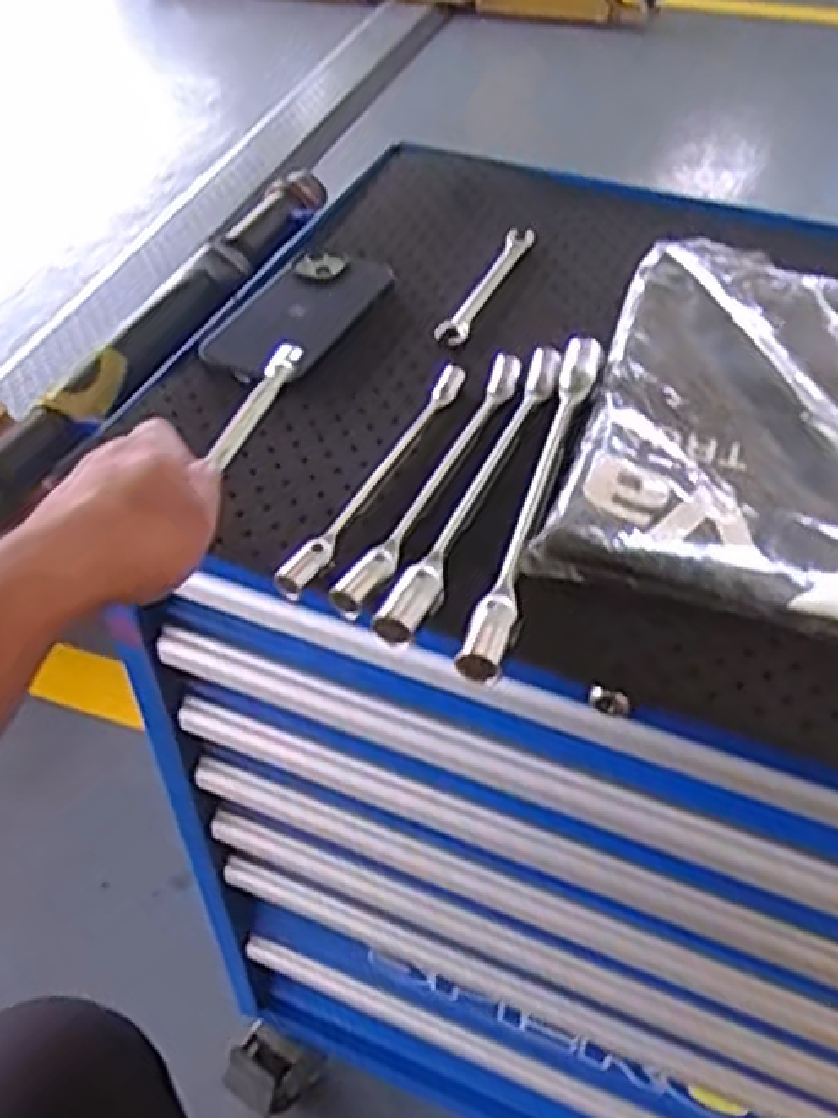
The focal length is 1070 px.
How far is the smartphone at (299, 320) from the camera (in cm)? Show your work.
Edges: (233, 378), (368, 259)
Physical size across the view ≈ 12.2 cm
Size in the image = √((368 - 233)² + (378 - 259)²) = 180 px
Distance from the camera = focal length × physical size / size in the image = 1070 × 12.2 / 180 = 72.5 cm
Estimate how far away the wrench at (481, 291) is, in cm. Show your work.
Edges: (531, 229), (442, 346)
Physical size across the view ≈ 10.3 cm
Size in the image = √((531 - 442)² + (346 - 229)²) = 147 px
Distance from the camera = focal length × physical size / size in the image = 1070 × 10.3 / 147 = 75.0 cm
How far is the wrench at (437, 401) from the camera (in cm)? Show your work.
Edges: (464, 373), (282, 593)
Physical size across the view ≈ 16.3 cm
Size in the image = √((464 - 282)² + (593 - 373)²) = 286 px
Distance from the camera = focal length × physical size / size in the image = 1070 × 16.3 / 286 = 61.0 cm
